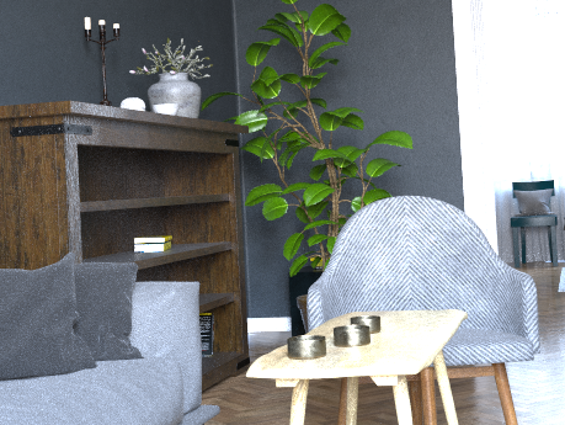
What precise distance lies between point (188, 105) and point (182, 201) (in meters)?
0.50

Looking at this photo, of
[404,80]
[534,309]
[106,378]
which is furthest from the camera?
[404,80]

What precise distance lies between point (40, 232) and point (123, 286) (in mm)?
584

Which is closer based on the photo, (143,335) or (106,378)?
(106,378)

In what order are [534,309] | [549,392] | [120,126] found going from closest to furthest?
[534,309]
[120,126]
[549,392]

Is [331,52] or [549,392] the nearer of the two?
[549,392]

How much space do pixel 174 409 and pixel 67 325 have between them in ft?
1.16

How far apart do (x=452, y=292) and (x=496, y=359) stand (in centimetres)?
38

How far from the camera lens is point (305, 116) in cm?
661

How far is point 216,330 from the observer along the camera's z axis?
210 inches

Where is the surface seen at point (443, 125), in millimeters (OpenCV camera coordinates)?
(952, -516, 6393)

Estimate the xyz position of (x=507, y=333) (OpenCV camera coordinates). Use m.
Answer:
(0.64, 0.34, 3.10)

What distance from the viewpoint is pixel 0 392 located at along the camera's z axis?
2.58m

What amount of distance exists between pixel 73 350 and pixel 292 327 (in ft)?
10.9

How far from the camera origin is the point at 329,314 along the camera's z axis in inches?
124

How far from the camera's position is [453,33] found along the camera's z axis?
6.35m

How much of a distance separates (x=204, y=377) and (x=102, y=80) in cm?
137

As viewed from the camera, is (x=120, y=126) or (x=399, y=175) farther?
(x=399, y=175)

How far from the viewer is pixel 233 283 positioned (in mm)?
5238

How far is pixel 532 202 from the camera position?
10.4 metres

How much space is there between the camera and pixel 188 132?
4639 millimetres

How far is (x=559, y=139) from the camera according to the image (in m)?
10.6

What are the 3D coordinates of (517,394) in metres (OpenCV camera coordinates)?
(0.92, 0.71, 4.30)
